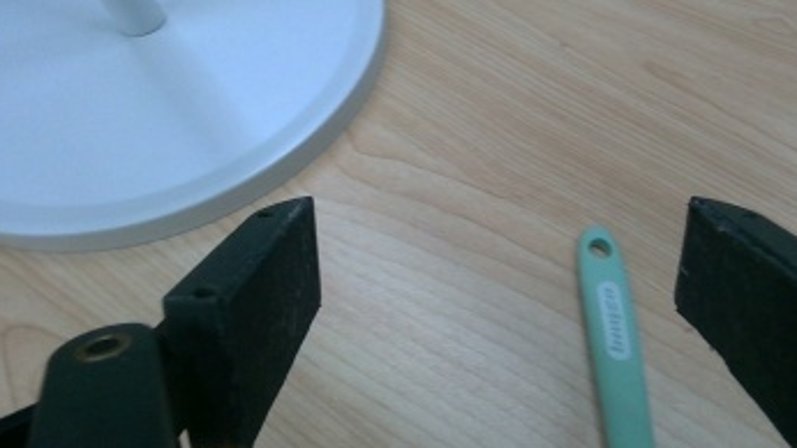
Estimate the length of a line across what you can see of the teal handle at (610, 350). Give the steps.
True size ≈ 1.4 cm
Opposite edges: (592, 353), (638, 346)
Size in the image = √((638 − 592)² + (353 − 346)²) = 47 px
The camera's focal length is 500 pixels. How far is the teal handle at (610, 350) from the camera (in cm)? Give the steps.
Distance from the camera = focal length × true size / size in the image = 500 × 1.4 / 47 = 14.9 cm
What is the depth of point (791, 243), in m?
0.08
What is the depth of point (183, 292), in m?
0.07
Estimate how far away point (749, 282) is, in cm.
8.1
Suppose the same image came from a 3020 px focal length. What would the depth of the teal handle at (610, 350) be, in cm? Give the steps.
Distance from the camera = focal length × true size / size in the image = 3020 × 1.4 / 47 = 90.0 cm
